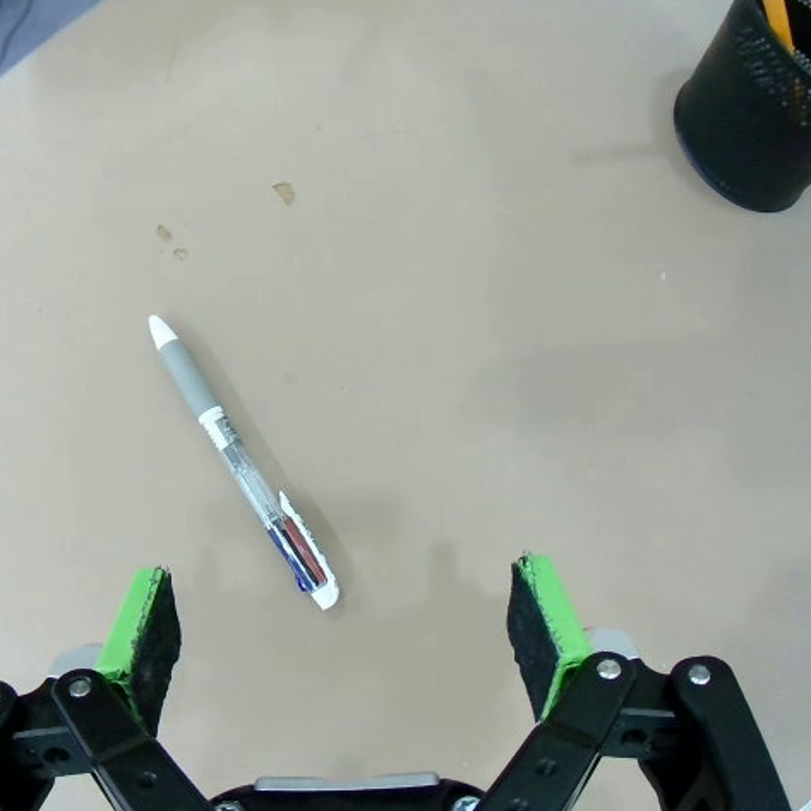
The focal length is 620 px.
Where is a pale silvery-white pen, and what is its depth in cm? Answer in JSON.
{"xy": [242, 472], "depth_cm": 24.4}
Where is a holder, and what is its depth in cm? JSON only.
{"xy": [779, 98], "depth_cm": 16.3}
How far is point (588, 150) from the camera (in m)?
0.246
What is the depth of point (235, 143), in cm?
27.0
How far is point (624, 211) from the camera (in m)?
0.241
